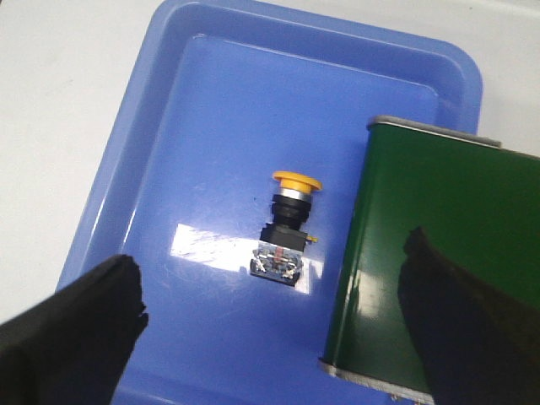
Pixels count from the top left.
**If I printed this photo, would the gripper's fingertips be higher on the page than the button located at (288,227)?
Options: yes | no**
no

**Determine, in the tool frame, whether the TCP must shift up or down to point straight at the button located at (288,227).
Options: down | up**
down

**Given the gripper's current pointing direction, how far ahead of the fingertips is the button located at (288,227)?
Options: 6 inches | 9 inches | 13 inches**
6 inches

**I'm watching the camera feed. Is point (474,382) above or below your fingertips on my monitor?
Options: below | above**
below

